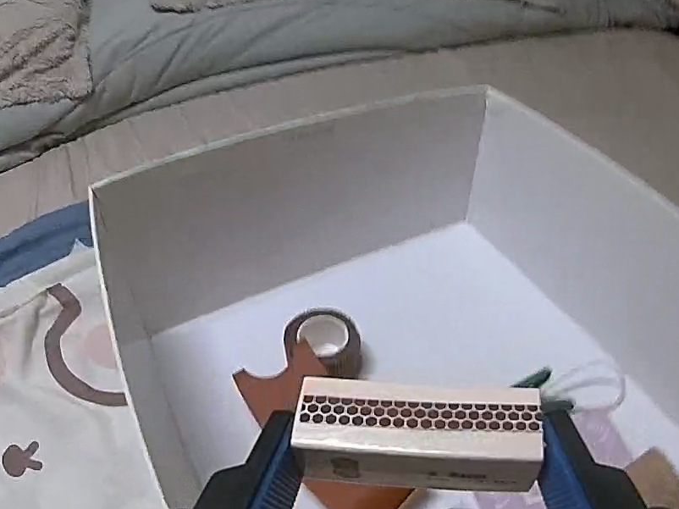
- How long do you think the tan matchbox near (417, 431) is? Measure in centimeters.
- I'd say 5.5 cm.
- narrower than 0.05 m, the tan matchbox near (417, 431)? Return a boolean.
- true
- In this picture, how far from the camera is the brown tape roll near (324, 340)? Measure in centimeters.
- That's 29.9 cm.
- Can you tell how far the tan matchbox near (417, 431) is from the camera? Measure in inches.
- Approximately 4.3 in.
